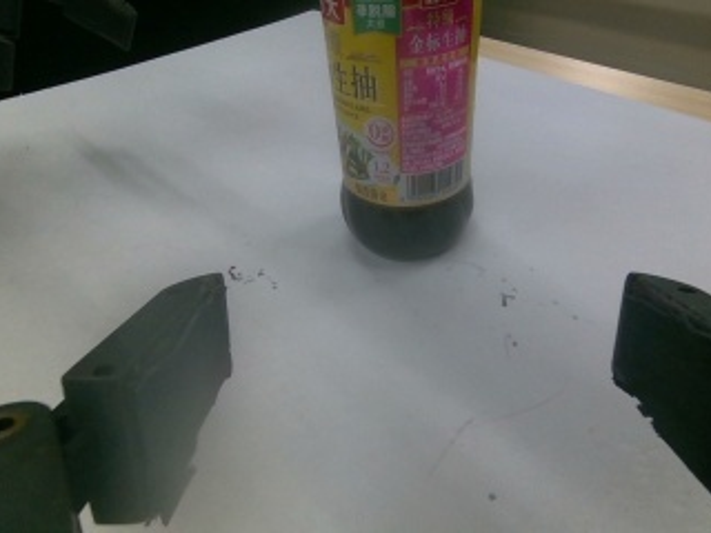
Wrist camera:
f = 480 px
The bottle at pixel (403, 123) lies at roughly 18 cm from the camera.
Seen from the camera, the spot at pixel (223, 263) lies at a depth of 24 cm.
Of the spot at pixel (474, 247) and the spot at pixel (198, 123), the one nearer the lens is the spot at pixel (474, 247).
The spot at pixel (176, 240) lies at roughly 26 cm from the camera.
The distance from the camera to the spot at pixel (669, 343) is 8 cm.
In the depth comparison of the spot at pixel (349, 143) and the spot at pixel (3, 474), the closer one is the spot at pixel (3, 474).
